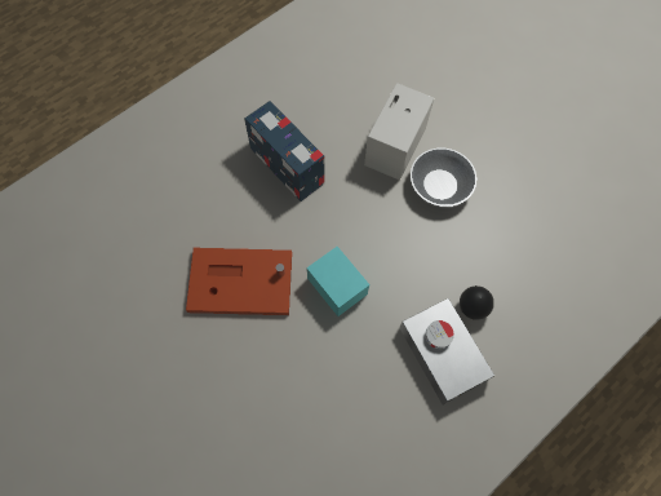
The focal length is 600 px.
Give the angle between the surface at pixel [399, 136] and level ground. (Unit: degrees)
0
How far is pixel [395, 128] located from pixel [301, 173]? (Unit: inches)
5
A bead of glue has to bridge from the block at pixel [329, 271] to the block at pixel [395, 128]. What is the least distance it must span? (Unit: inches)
5
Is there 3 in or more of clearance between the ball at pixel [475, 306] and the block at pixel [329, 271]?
yes
